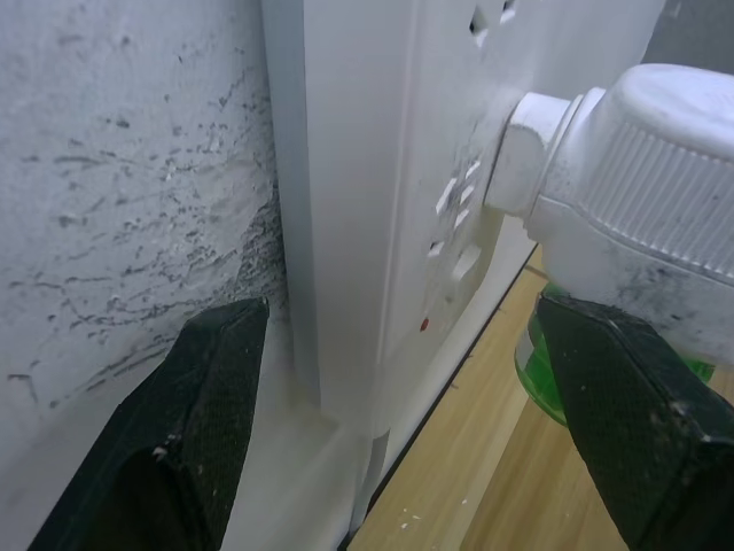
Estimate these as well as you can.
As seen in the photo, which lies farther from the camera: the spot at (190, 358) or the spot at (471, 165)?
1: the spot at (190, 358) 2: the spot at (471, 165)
2
